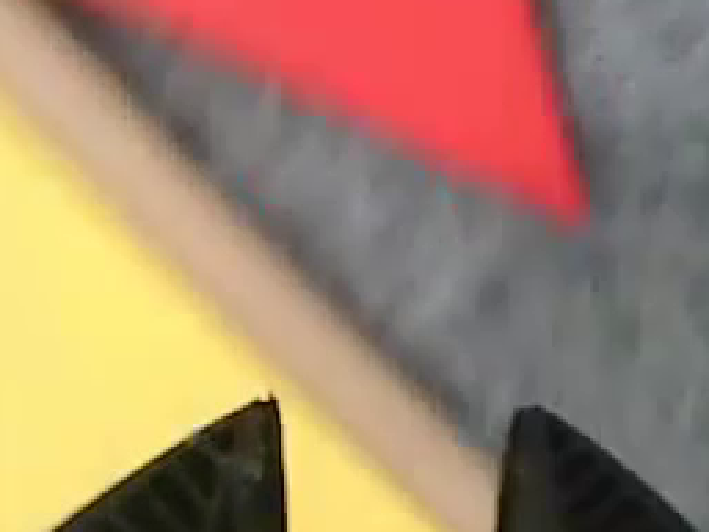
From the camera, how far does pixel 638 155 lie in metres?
0.181

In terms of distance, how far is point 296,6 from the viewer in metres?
0.172

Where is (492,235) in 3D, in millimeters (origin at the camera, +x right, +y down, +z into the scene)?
(20, -4, 183)

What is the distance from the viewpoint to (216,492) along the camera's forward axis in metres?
0.113

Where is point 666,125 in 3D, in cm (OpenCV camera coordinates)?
(4.5, -2.0, 18.0)

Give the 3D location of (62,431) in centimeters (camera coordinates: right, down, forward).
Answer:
(-4.3, 2.4, 18.3)

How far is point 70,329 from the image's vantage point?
0.180 meters

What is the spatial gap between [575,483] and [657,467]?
8.5 cm

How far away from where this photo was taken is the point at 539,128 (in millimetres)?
178

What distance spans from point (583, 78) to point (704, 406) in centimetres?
5.4

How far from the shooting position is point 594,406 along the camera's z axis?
0.191m

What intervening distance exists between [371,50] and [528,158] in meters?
0.027

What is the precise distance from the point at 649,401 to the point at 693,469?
1.4 cm

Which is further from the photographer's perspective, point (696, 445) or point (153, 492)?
point (696, 445)

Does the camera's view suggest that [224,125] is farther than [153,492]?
Yes

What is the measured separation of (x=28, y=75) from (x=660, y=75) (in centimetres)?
8.9

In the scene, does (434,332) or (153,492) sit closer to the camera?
(153,492)

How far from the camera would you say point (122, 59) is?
6.84 inches

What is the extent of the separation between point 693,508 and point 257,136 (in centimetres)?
8.9

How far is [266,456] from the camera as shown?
0.391 ft

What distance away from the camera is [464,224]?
18.2cm
